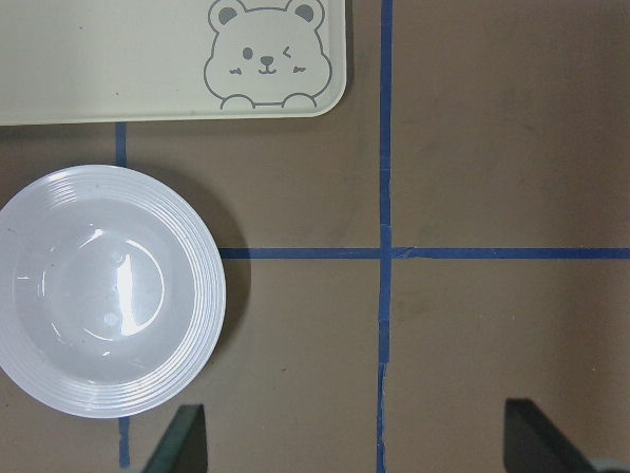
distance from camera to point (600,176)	43.9 cm.
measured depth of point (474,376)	45.4 cm.
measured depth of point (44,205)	42.4 cm.
